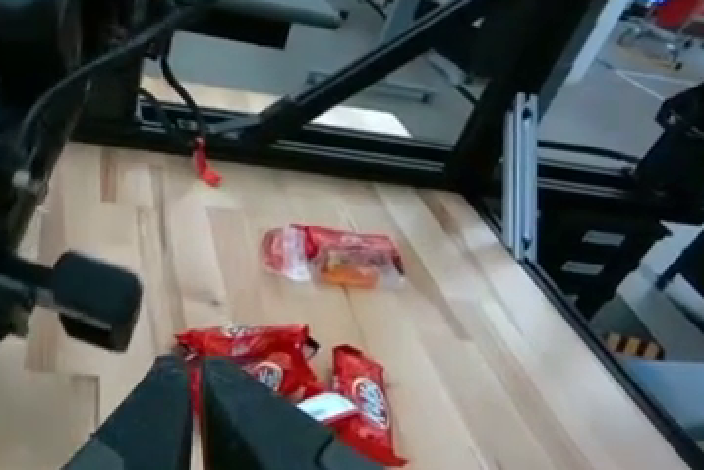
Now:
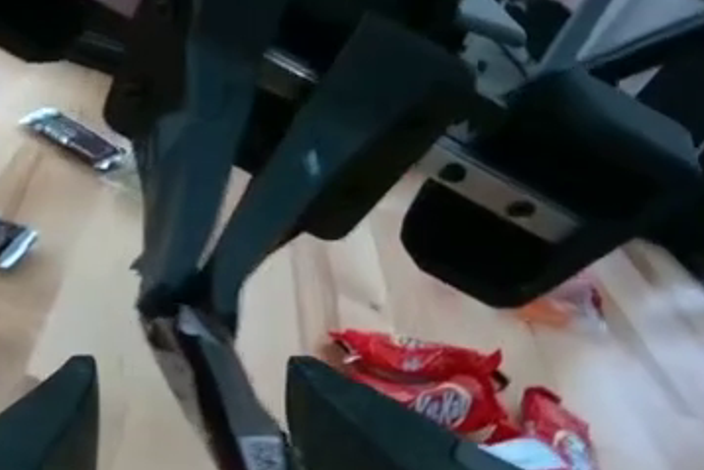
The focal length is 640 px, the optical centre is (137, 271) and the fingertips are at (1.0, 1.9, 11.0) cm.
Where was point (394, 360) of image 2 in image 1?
[225, 350]
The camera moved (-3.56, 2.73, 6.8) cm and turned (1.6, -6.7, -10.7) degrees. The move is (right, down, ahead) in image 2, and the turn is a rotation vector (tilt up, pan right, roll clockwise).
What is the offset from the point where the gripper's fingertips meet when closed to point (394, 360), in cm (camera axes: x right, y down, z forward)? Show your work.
Same point in image 1: (225, 350)
Lens distortion: small
Corrected for the turn = (225, 350) rotated by (-1.6, 6.7, 10.7) degrees = (284, 393)
Shift in x = 284 − 394 = -110 px
Pixels from centre = 284 − 137 = 147 px
Depth = (focal length × move right − pixels from centre × move ahead) ÷ shift = (640 × (-3.56) − 147 × 6.8) ÷ (-110) = (-2278.4 − 999.6) ÷ (-110) = -3278 ÷ (-110) = 29.8 cm
Right of the camera = (x − centre x) × depth ÷ focal length = (394 − 137) × 29.8 ÷ 640 = 12.0 cm
Down from the camera = (y − centre y) × depth ÷ focal length = (360 − 271) × 29.8 ÷ 640 = 4.1 cm
Offset = (right, down, depth) − fingertips = (12.0, 4.1, 29.8) − (1.0, 1.9, 11.0) = (11.0, 2.2, 18.8) cm
Between the fingers? no
